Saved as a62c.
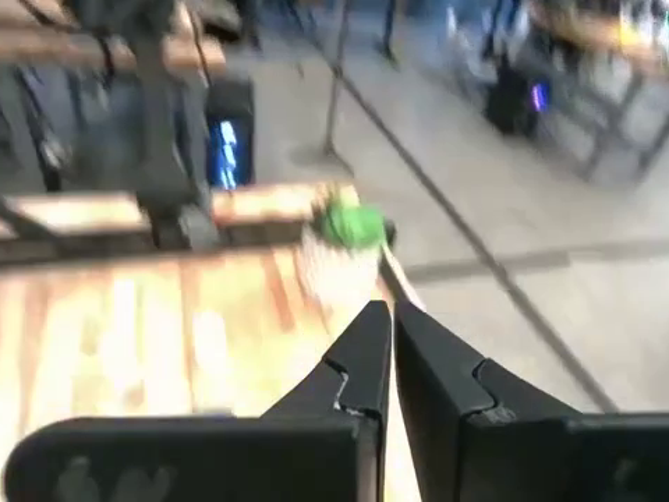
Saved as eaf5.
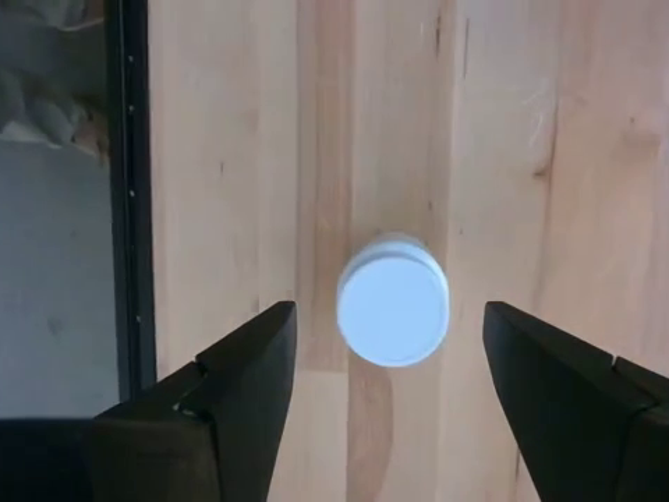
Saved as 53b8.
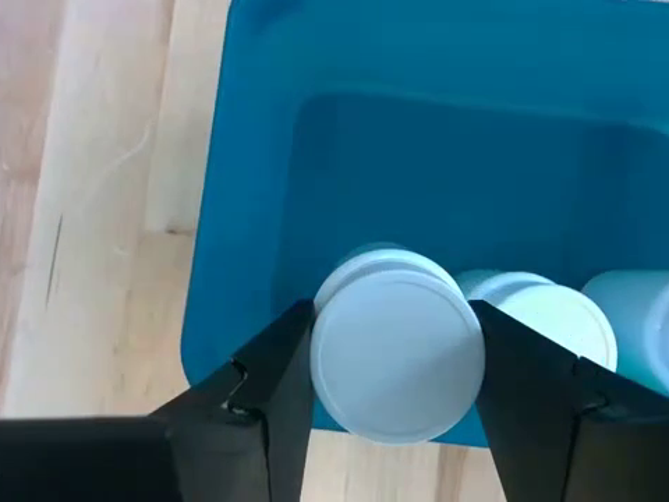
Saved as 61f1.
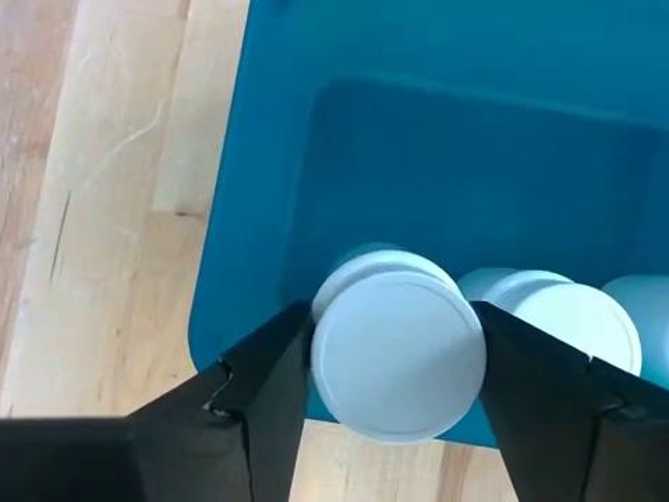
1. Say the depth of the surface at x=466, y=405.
0.3 feet
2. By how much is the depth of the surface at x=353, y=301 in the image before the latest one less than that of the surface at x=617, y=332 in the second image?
0.4 feet
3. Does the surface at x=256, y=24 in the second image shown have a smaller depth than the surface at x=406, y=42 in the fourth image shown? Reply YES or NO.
NO
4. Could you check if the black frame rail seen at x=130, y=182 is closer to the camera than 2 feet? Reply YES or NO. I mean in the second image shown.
YES
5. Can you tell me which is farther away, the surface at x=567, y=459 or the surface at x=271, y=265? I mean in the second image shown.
the surface at x=271, y=265
